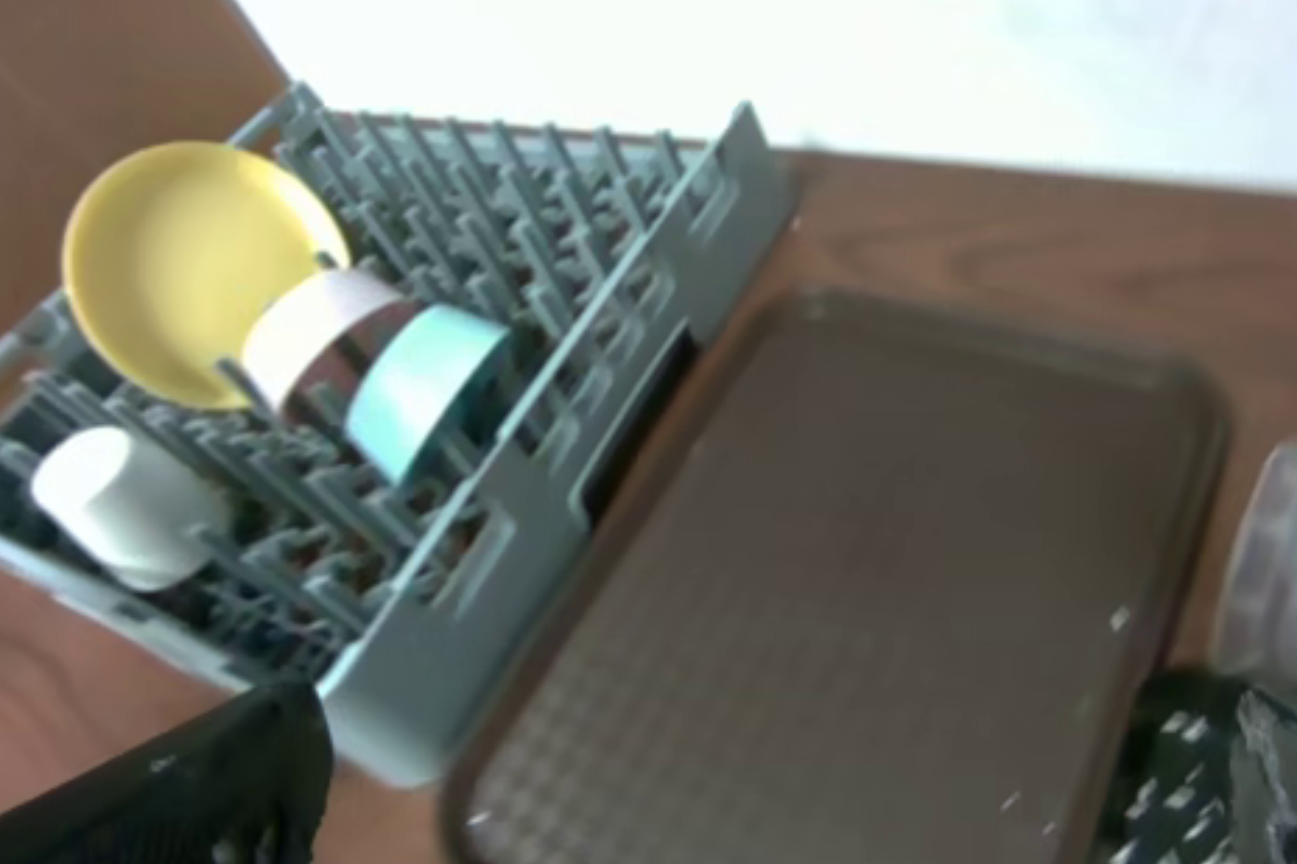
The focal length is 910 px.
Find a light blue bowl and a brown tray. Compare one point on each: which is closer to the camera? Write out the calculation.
Light blue bowl: at (440, 362), depth ≈ 50.8 cm
Brown tray: at (800, 742), depth ≈ 44.0 cm
Depths: 44.0 < 50.8
Closer to the camera: brown tray
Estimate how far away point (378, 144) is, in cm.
78.7
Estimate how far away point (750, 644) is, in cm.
47.8
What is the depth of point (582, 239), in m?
0.647
